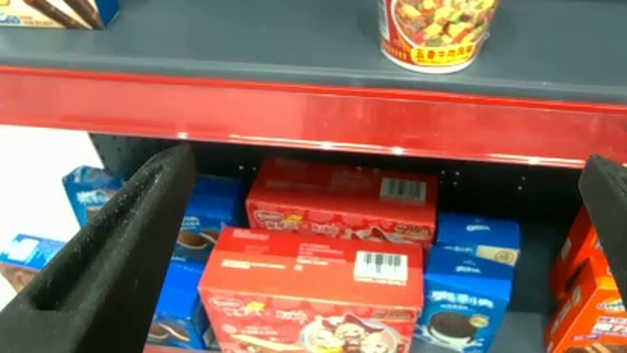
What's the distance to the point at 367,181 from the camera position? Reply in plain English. The point at 367,181 sits 0.62 metres from the camera.
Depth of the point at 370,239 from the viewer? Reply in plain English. The scene depth at the point at 370,239 is 0.60 metres.
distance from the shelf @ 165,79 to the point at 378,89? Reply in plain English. The real-world distance between the shelf @ 165,79 and the point at 378,89 is approximately 0.14 metres.
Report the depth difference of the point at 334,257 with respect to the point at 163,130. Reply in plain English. The extra depth of the point at 334,257 over the point at 163,130 is 0.18 metres.
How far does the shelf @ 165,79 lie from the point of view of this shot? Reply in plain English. In camera coordinates, the shelf @ 165,79 has a depth of 0.34 metres.
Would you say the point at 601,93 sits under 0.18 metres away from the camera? no
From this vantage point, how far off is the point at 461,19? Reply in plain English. Along the camera's viewing axis, the point at 461,19 is 0.29 metres out.
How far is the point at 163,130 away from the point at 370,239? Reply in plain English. The point at 163,130 and the point at 370,239 are 0.31 metres apart.
